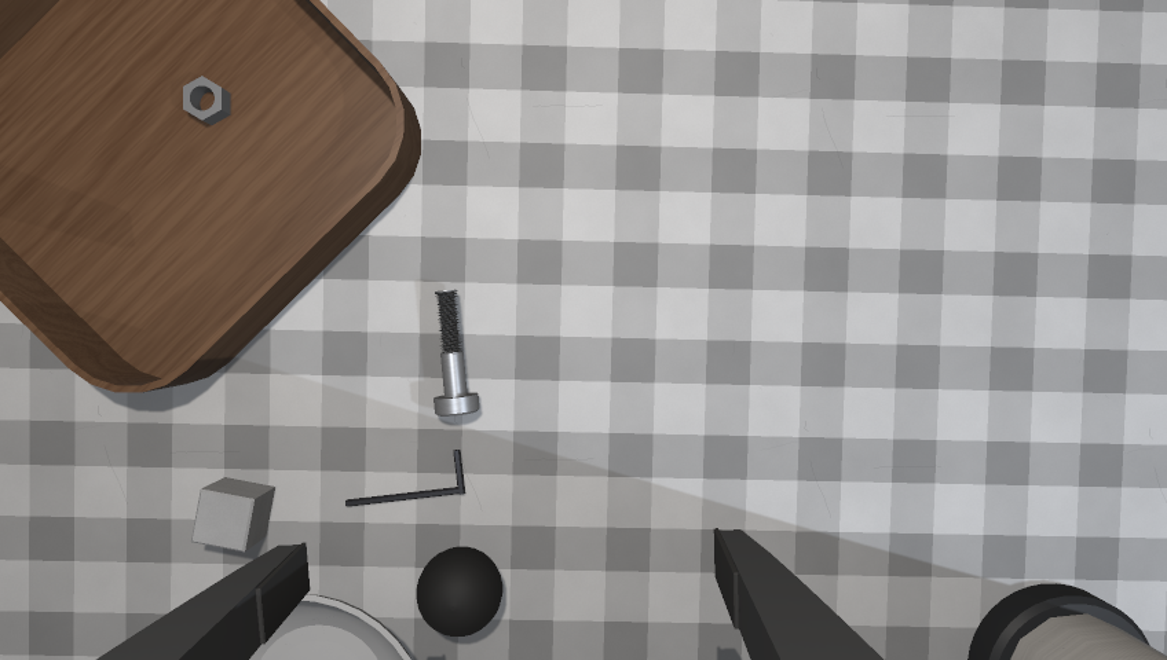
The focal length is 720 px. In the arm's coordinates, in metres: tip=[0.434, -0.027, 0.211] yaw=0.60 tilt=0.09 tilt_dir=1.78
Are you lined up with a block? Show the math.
Block: at (233, 514)
Spot straight below the gripper: (546, 412)
Error right in the picture ≈ -0.155 m
Error up in the picture ≈ -0.039 m
Picture right, in the arm's axes = (cos(yaw), sin(yaw)) = (cos(0.60), sin(0.60)) = (0.825, 0.565)
Picture up, in the arm's axes = (-sin(yaw), cos(yaw)) = (-0.565, 0.825)
Move = error right × picture right + error up × picture up = -0.155 × (0.825, 0.565) + (-0.039) × (-0.565, 0.825) = (-0.106, -0.120) m
Target = tip + move = (0.434, -0.027) + (-0.106, -0.120) = (0.328, -0.147) m
Distance to move = √((-0.106)² + (-0.120)²) = 0.160 m
Lined up (within 0.02 m)? 0.160 ≥ 0.02, so no
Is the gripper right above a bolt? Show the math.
Bolt: at (453, 363)
Spot straight below the gripper: (546, 412)
Error right in the picture ≈ -0.045 m
Error up in the picture ≈ 0.030 m
Picture right, in the arm's axes = (cos(yaw), sin(yaw)) = (cos(0.60), sin(0.60)) = (0.825, 0.565)
Picture up, in the arm's axes = (-sin(yaw), cos(yaw)) = (-0.565, 0.825)
Move = error right × picture right + error up × picture up = -0.045 × (0.825, 0.565) + 0.030 × (-0.565, 0.825) = (-0.054, -0.001) m
Target = tip + move = (0.434, -0.027) + (-0.054, -0.001) = (0.380, -0.028) m
Distance to move = √((-0.054)² + (-0.001)²) = 0.054 m
Lined up (within 0.02 m)? 0.054 ≥ 0.02, so no
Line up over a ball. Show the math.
Ball: at (458, 591)
Spot straight below the gripper: (546, 412)
Error right in the picture ≈ -0.044 m
Error up in the picture ≈ -0.078 m
Picture right, in the arm's axes = (cos(yaw), sin(yaw)) = (cos(0.60), sin(0.60)) = (0.825, 0.565)
Picture up, in the arm's axes = (-sin(yaw), cos(yaw)) = (-0.565, 0.825)
Move = error right × picture right + error up × picture up = -0.044 × (0.825, 0.565) + (-0.078) × (-0.565, 0.825) = (0.008, -0.089) m
Target = tip + move = (0.434, -0.027) + (0.008, -0.089) = (0.442, -0.116) m
Distance to move = √(0.008² + (-0.089)²) = 0.089 m
Lined up before the move (within 0.02 m)? 0.089 ≥ 0.02, so no
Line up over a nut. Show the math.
Nut: at (196, 95)
Spot straight below the gripper: (546, 412)
Error right in the picture ≈ -0.171 m
Error up in the picture ≈ 0.172 m
Picture right, in the arm's axes = (cos(yaw), sin(yaw)) = (cos(0.60), sin(0.60)) = (0.825, 0.565)
Picture up, in the arm's axes = (-sin(yaw), cos(yaw)) = (-0.565, 0.825)
Move = error right × picture right + error up × picture up = -0.171 × (0.825, 0.565) + 0.172 × (-0.565, 0.825) = (-0.238, 0.045) m
Target = tip + move = (0.434, -0.027) + (-0.238, 0.045) = (0.196, 0.018) m
Distance to move = √((-0.238)² + 0.045²) = 0.242 m
Lined up before the move (within 0.02 m)? 0.242 ≥ 0.02, so no
